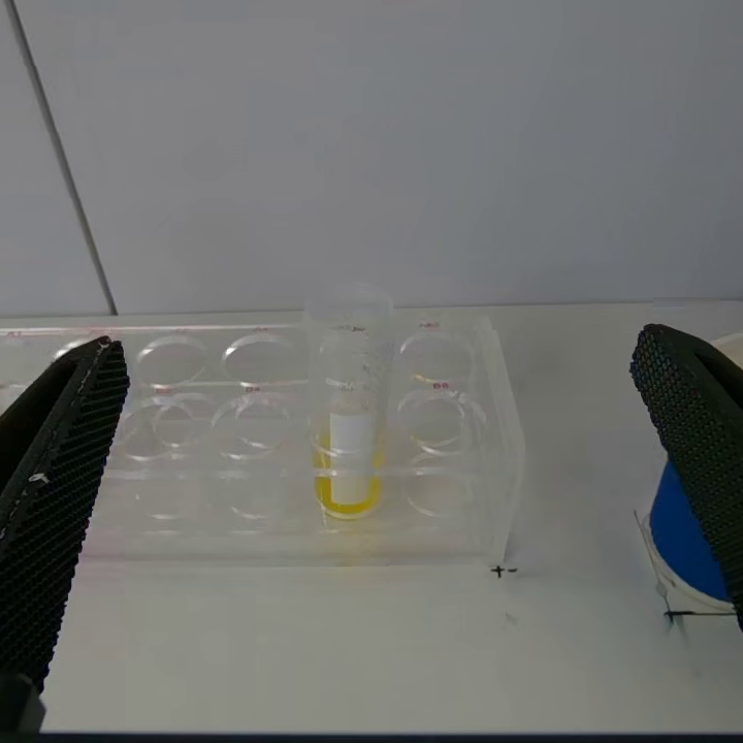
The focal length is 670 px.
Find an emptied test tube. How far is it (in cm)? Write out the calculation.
Position in the image: (357, 409)
Edge pixels: (310, 402), (386, 399)
Apparent span = √((386 − 310)² + (402 − 399)²) = 76 px
Physical span ≈ 2.8 cm
Depth = focal length × physical span / apparent span = 670 × 2.8 / 76 = 24.7 cm
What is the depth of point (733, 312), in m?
0.396
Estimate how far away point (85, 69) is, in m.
0.311
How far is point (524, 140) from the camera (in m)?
0.337
